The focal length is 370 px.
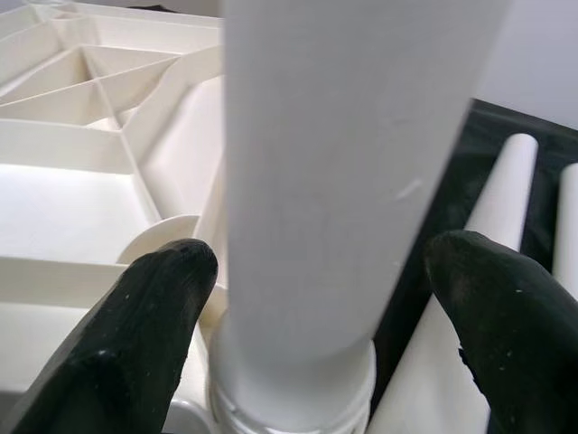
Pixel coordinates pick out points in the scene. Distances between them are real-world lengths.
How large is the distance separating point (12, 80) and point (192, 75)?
0.15 metres

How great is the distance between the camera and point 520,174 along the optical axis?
267mm

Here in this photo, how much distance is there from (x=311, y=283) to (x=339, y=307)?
17 mm

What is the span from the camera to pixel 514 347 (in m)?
0.06

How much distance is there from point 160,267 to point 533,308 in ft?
0.23

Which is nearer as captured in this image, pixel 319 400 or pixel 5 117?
pixel 319 400

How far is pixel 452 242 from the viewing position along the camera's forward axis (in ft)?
0.29

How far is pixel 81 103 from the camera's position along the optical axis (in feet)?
0.93

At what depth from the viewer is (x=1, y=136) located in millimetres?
237

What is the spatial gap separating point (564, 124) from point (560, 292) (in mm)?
427

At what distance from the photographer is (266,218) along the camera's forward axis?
7.0cm

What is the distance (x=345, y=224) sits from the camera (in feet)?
0.22

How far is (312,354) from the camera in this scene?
9.1 cm

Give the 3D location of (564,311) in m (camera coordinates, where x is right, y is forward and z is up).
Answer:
(0.047, 0.061, -0.017)

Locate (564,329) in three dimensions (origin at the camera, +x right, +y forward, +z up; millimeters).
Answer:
(45, 59, -19)

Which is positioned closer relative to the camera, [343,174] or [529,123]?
[343,174]

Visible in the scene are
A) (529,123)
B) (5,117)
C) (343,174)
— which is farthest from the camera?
(529,123)

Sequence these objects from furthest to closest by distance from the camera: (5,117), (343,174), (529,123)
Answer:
(529,123) → (5,117) → (343,174)

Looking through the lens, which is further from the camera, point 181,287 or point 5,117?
point 5,117

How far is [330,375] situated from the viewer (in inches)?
3.64

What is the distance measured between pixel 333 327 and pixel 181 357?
0.04 meters

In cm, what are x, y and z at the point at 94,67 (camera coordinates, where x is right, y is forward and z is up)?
(-18.8, 35.1, 14.1)

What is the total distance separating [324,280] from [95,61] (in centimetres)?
38.7
